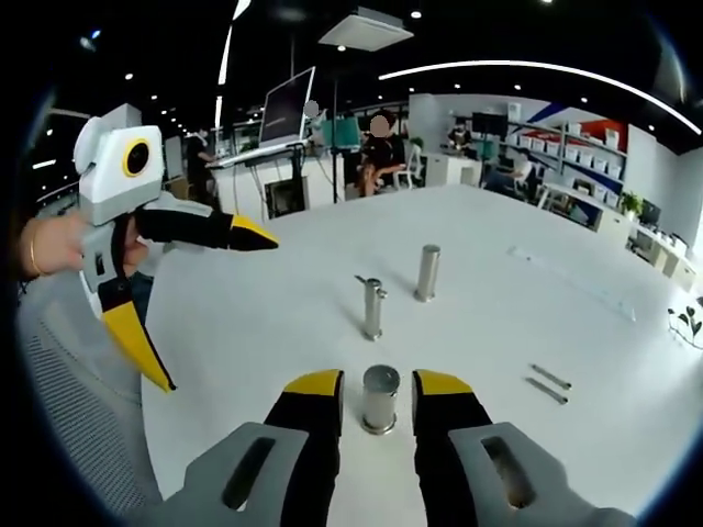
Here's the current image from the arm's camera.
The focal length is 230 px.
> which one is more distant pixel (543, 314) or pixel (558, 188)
pixel (558, 188)
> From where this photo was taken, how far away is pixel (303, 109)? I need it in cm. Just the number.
52.3
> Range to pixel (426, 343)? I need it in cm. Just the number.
20.8
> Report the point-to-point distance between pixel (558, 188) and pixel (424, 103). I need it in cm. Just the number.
396.6
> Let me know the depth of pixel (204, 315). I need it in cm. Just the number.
22.8
